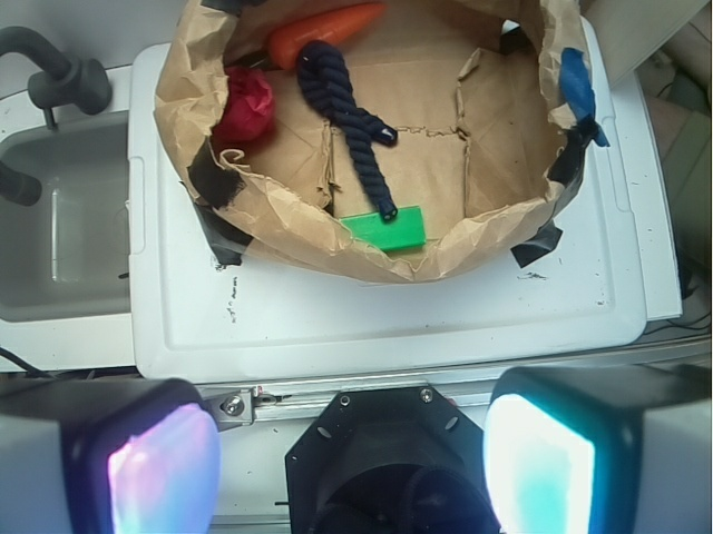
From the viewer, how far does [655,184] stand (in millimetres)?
286

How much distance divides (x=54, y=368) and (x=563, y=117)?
43.3 cm

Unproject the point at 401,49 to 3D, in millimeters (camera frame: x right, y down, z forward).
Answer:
(52, -186, 298)

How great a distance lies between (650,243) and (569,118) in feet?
0.605

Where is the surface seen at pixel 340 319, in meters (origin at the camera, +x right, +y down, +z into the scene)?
(0.001, 0.037, 0.288)

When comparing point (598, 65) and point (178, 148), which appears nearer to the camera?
point (178, 148)

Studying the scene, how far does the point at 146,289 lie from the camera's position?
29.9 centimetres

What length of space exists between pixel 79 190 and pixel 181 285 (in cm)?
20.2

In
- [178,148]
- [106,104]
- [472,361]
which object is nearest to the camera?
[178,148]

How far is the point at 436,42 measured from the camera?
0.297 metres

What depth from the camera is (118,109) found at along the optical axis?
333mm

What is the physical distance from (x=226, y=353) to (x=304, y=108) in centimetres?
20.8

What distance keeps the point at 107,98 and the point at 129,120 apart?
0.042 m

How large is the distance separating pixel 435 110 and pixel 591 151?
13.5 centimetres

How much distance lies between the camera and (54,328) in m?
0.323

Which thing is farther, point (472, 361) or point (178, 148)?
point (472, 361)

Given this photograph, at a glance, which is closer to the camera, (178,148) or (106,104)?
(178,148)

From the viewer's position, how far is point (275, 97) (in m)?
0.300

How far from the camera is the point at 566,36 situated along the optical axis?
18.8cm

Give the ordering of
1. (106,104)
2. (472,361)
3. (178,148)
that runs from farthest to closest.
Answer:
(106,104) > (472,361) > (178,148)

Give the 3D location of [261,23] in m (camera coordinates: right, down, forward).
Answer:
(-0.058, -0.187, 0.265)

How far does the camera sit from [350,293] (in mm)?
290

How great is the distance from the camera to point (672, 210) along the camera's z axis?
295 millimetres
